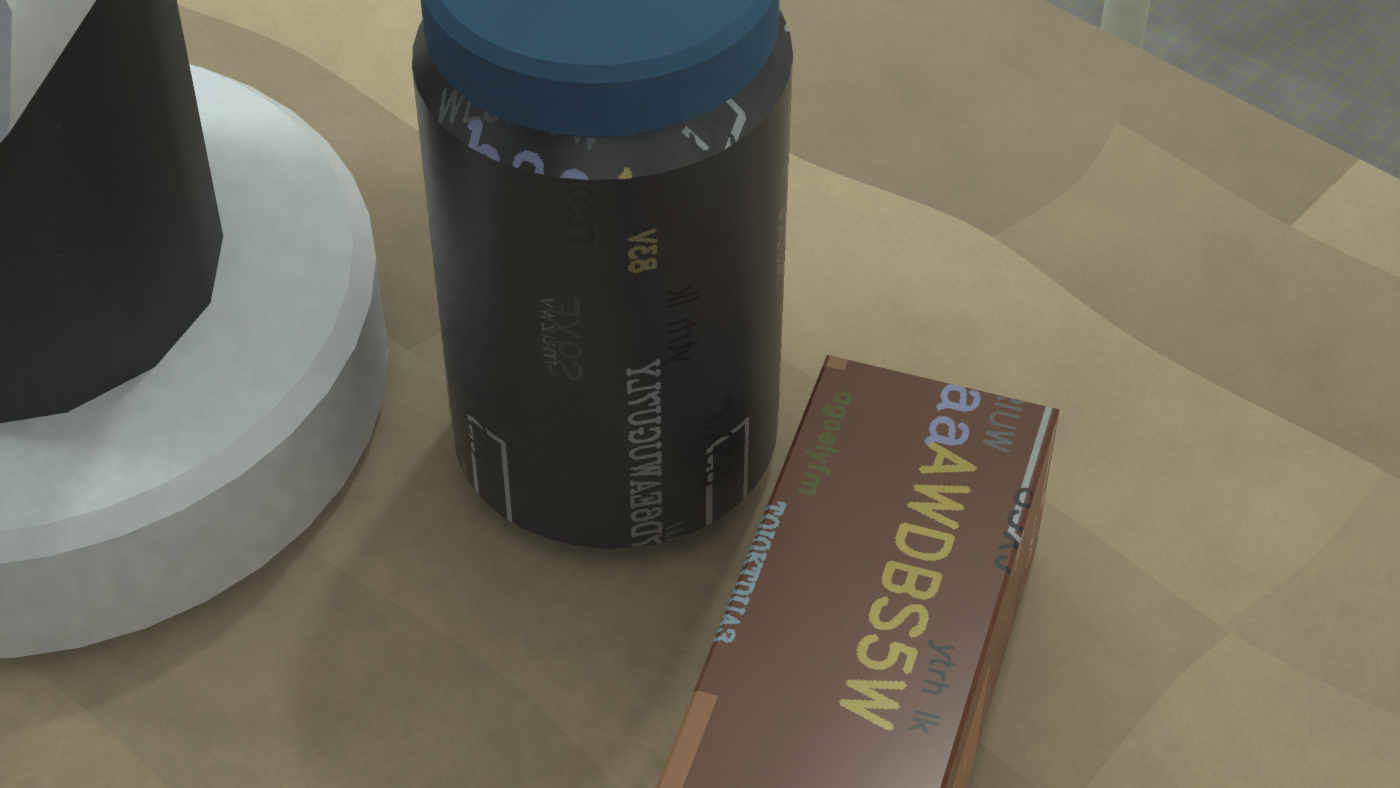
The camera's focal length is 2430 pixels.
- how far away is the spot at pixel (582, 284) from the camera in this shot
A: 18.7 cm B: 40.7 cm C: 88.9 cm
- B
- Straight-line distance, the spot at pixel (428, 299) to the spot at pixel (582, 284)?
A: 11.1 cm B: 6.5 cm C: 19.0 cm
- A
- Is the spot at pixel (394, 525) in excess of 30 cm from the lens?
A: No B: Yes
- B
